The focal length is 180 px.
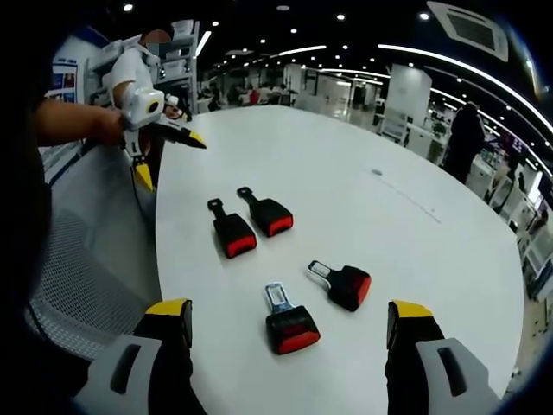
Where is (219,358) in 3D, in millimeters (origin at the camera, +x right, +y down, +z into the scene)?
(-73, 165, 153)

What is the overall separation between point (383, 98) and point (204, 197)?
191.52 inches

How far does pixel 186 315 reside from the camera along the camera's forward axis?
8.7cm

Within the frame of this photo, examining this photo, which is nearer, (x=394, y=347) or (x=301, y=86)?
(x=394, y=347)

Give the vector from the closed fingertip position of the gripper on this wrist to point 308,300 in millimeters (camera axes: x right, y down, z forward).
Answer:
(31, 53, 97)

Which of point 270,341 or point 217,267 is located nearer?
point 270,341

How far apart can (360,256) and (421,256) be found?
0.144 meters

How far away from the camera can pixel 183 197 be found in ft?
1.247

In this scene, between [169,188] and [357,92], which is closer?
[169,188]

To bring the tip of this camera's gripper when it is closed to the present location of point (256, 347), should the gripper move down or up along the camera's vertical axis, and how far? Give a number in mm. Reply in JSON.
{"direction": "down", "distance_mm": 92}

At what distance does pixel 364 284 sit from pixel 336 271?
0.156ft

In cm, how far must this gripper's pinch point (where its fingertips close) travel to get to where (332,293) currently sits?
11.8

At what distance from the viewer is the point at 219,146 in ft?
2.101

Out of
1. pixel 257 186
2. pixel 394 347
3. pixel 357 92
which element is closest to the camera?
pixel 394 347

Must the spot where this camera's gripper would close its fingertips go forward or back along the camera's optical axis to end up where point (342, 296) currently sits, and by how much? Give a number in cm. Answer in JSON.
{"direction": "forward", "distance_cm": 8.2}

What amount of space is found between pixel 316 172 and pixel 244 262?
0.339 m

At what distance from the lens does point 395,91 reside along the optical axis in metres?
2.892

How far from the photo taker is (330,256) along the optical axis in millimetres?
281

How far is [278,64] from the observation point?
433.2 cm

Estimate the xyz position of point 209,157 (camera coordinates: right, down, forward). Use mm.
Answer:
(-244, -188, 558)

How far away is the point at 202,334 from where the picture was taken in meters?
0.173

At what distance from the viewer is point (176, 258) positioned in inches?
10.06

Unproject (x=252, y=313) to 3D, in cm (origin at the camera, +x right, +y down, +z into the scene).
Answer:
(-3.8, 12.4, 20.4)

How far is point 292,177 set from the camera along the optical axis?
46.9 cm

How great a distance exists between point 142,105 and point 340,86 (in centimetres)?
538.4

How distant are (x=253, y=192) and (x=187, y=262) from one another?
21.5 centimetres

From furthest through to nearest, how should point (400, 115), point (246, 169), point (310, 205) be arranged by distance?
point (400, 115) > point (246, 169) > point (310, 205)
